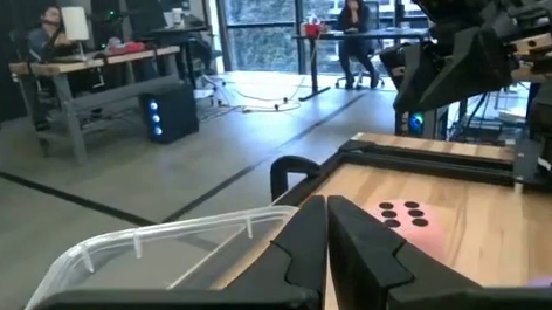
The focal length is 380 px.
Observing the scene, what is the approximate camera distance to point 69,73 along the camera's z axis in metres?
3.36

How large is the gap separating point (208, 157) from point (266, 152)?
1.622 feet

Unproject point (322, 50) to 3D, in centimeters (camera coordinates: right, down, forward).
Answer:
(59.5, -133.3, 479.3)

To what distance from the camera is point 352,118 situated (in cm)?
384.5

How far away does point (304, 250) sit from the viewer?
7.1 cm

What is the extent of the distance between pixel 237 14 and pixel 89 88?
2.79 m

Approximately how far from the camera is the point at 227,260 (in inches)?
12.50

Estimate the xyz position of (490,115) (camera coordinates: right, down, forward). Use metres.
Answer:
(1.599, -0.296, 2.724)

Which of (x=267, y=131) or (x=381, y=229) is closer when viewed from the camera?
(x=381, y=229)

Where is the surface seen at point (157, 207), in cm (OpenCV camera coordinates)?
(-76.6, 34.0, 250.5)

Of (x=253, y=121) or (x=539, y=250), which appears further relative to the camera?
(x=253, y=121)

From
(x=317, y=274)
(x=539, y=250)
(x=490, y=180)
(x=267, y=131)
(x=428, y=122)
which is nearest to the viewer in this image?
(x=317, y=274)

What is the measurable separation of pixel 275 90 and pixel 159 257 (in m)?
4.67

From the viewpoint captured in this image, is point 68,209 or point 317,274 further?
point 68,209

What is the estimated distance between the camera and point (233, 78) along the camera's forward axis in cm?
556.8

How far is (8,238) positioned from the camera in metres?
2.31

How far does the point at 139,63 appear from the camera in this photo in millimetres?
4009

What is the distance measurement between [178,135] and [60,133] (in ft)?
3.47

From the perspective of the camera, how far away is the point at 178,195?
2.64m

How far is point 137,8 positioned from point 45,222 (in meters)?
2.55

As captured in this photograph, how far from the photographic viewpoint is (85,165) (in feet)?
10.91

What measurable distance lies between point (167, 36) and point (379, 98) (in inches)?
98.43

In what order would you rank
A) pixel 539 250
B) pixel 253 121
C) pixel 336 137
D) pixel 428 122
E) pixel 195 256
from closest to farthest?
pixel 195 256, pixel 539 250, pixel 428 122, pixel 336 137, pixel 253 121
